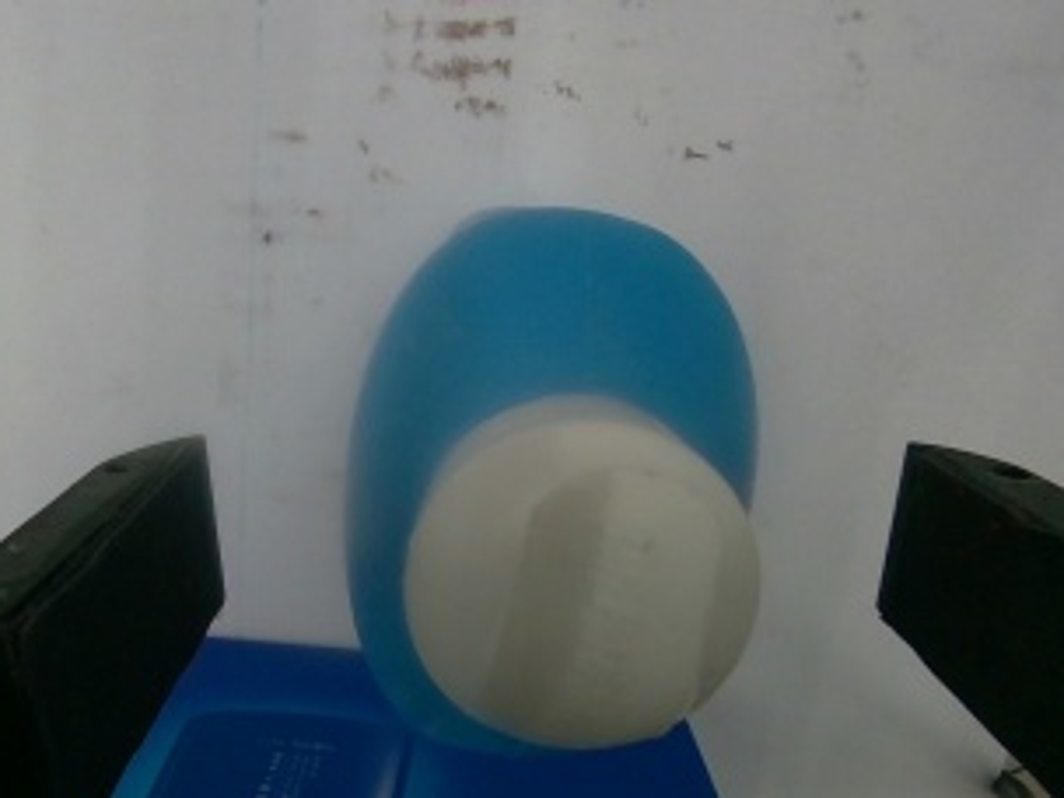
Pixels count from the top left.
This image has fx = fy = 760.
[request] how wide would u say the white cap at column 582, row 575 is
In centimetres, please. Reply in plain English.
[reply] The breadth of the white cap at column 582, row 575 is about 3.0 cm.
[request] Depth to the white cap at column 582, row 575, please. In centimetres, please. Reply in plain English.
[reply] Measured from the camera, the white cap at column 582, row 575 is 6.0 cm away.
